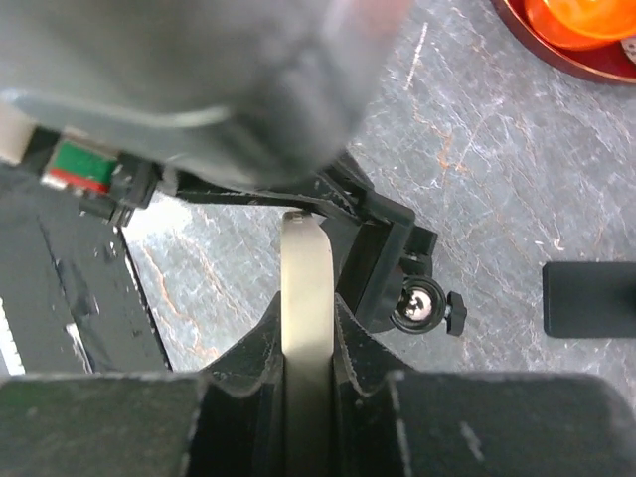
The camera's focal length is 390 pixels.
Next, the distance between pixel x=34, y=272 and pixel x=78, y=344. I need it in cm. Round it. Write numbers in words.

seven centimetres

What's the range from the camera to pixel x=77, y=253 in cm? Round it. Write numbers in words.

thirty-four centimetres

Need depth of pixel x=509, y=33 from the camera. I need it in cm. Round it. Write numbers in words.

thirty-seven centimetres

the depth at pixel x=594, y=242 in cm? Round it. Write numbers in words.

thirty-six centimetres

